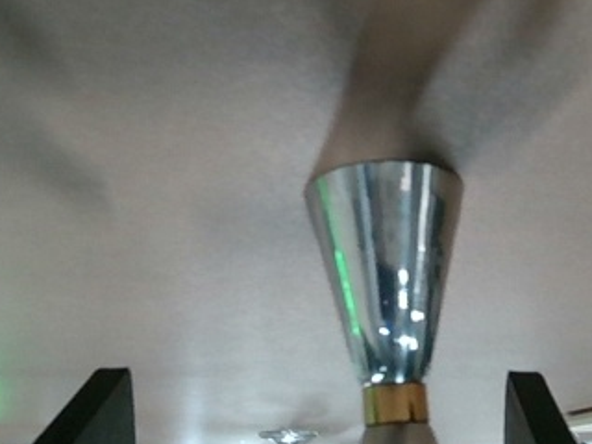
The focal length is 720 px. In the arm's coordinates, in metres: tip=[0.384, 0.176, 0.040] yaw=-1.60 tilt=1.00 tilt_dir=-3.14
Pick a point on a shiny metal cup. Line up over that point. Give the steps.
Shiny metal cup: pixel (383, 215)
Spot straight below the gripper: (312, 207)
Error right in the image ~ 0.017 m
Error up in the image ~ 0.022 m
Image right, in the arm's axes = (cos(yaw), sin(yaw)) = (cos(-1.60), sin(-1.60)) = (-0.029, -1.000)
Image up, in the arm's axes = (-sin(yaw), cos(yaw)) = (1.000, -0.029)
Move = error right * image right + error up * image up = 0.017 * (-0.029, -1.000) + 0.022 * (1.000, -0.029) = (0.022, -0.018) m
Goal = tip + move = (0.384, 0.176) + (0.022, -0.018) = (0.406, 0.158) m
Distance to move = sqrt(0.022**2 + (-0.018)**2) = 0.028 m
Already lined up (within 0.02 m)? 0.028 >= 0.02, so no
